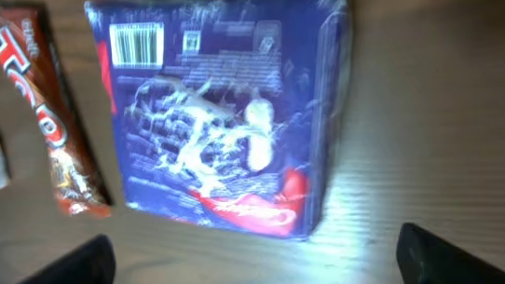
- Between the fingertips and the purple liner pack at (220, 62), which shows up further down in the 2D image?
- The fingertips.
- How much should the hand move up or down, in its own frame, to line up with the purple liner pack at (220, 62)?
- 4.8 cm up.
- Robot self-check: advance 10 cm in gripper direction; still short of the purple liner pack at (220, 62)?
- No.
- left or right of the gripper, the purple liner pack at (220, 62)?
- Left.
